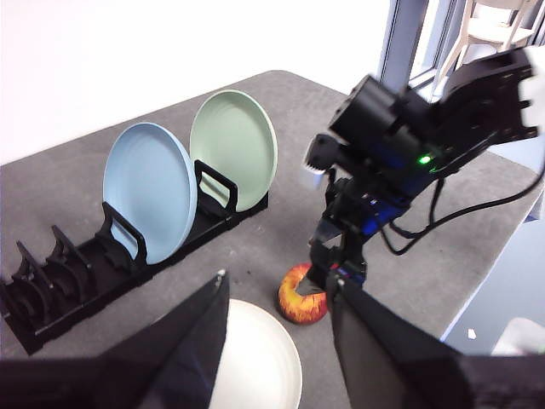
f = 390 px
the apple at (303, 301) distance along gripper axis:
292mm
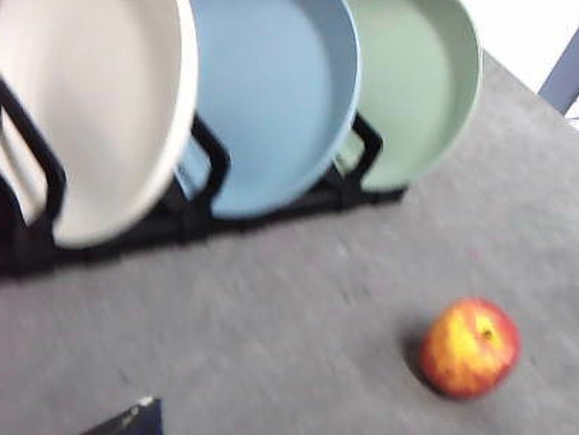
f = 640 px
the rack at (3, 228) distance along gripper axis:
284mm
